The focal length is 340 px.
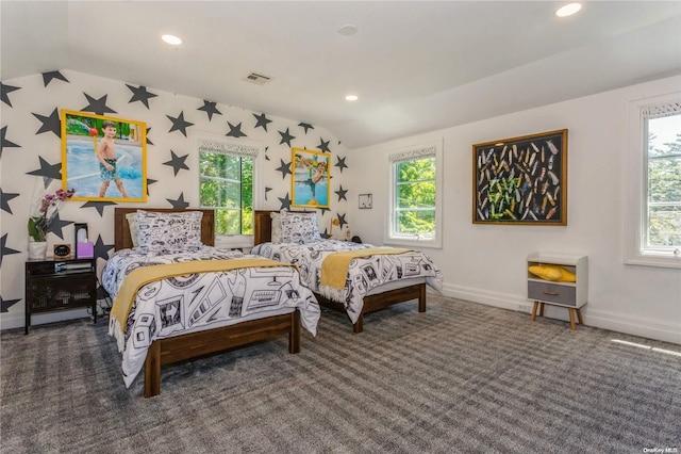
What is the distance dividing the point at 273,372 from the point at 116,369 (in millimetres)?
1127

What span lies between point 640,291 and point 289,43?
3892 millimetres

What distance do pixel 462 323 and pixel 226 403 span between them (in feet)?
8.10

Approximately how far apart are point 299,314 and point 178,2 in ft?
7.96

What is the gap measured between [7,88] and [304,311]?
3.58 meters

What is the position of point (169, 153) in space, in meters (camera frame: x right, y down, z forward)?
(-2.11, -0.90, 4.23)

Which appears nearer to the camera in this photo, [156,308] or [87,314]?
[156,308]

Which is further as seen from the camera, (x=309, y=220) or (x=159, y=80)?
(x=309, y=220)

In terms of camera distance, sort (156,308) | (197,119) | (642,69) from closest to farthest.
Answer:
(156,308) < (642,69) < (197,119)

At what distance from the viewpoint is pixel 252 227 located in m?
4.97

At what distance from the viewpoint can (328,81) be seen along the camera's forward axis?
3771mm

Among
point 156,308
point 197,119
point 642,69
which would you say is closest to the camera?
point 156,308

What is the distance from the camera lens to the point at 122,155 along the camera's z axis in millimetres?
3900

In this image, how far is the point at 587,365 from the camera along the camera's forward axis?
257 cm

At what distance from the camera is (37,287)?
3127 mm

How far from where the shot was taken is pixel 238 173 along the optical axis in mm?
4910

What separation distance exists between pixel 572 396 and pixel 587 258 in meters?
1.93

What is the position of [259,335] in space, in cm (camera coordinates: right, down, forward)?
(-62, 82, 260)

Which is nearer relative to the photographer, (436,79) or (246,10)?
(246,10)

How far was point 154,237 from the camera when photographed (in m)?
3.63

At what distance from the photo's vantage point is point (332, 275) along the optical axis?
11.2ft

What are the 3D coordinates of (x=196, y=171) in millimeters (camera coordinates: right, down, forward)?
(-1869, -724, 4438)

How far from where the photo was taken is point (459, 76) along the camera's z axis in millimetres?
3580
